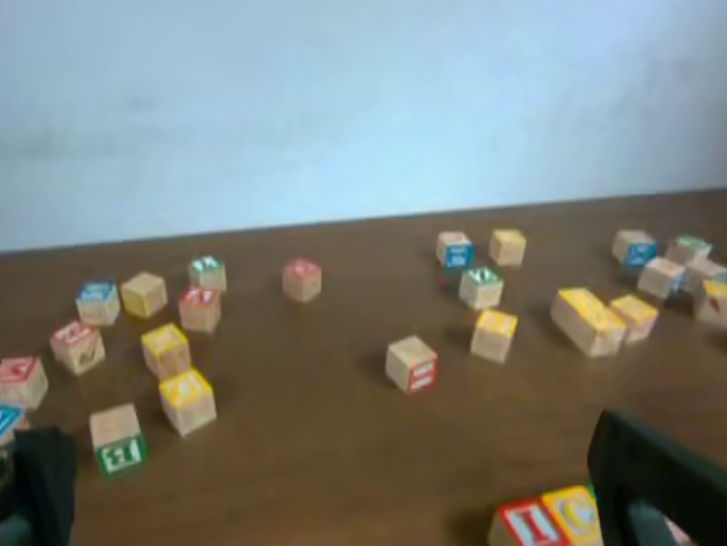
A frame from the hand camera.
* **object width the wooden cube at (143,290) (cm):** 4
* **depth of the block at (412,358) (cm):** 40
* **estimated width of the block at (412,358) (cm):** 5
